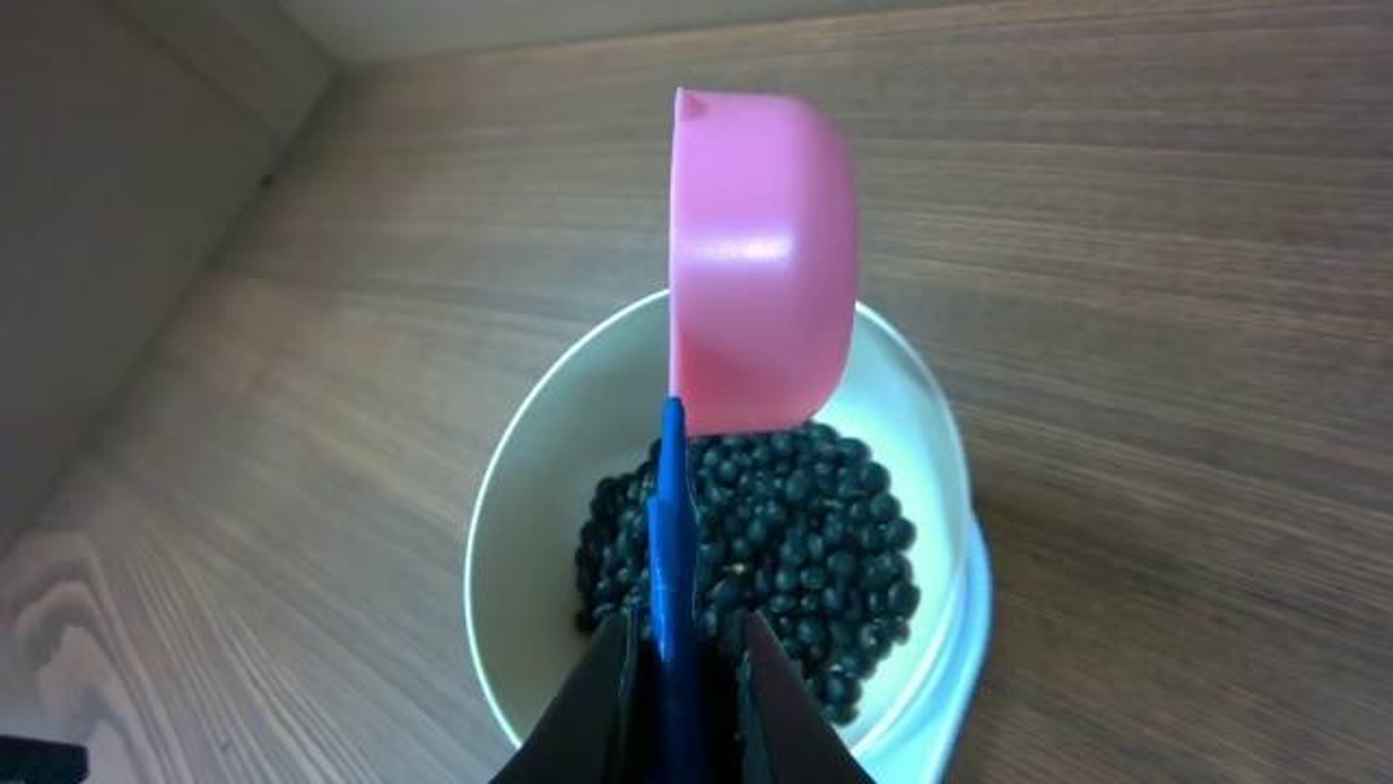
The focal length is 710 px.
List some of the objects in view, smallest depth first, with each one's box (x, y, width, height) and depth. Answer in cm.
- black bead: [825, 671, 35, 35]; 22.4 cm
- black bead: [858, 623, 30, 35]; 22.7 cm
- black bead: [886, 579, 35, 39]; 22.8 cm
- black bead: [884, 518, 32, 31]; 23.7 cm
- black bead: [779, 531, 31, 37]; 23.7 cm
- black bead: [868, 492, 31, 31]; 24.3 cm
- black bead: [784, 468, 30, 37]; 24.8 cm
- white bowl: [464, 292, 507, 466]; 27.8 cm

